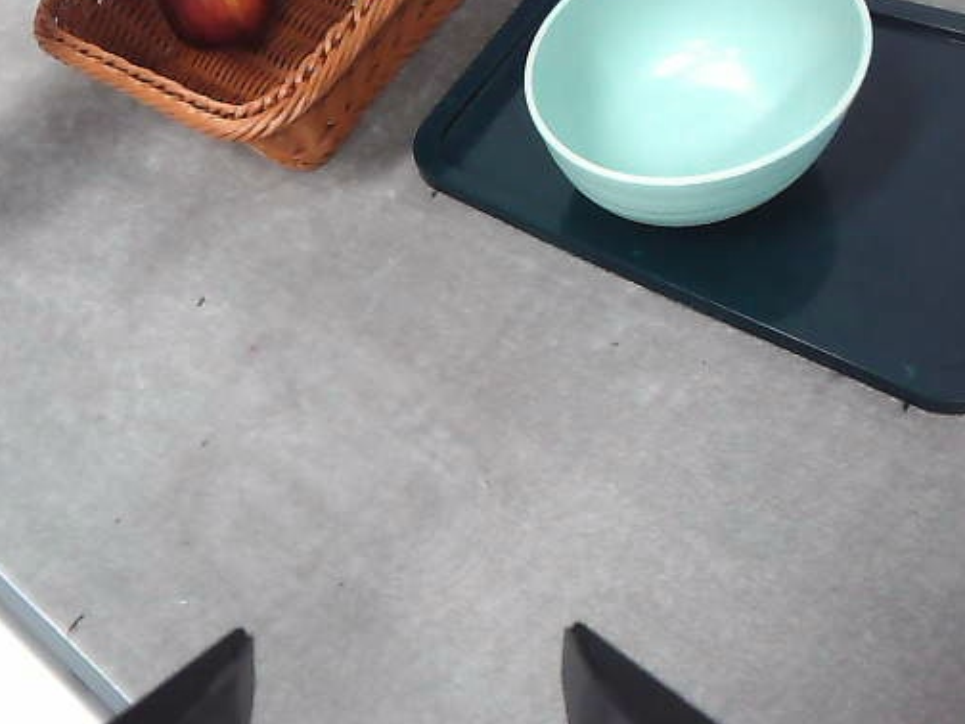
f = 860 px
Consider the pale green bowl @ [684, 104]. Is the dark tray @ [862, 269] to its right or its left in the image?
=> right
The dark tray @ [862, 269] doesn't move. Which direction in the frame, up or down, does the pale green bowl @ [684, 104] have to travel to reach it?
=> down
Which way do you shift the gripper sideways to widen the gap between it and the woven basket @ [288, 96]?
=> right
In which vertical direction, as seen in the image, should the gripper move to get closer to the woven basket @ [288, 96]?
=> up
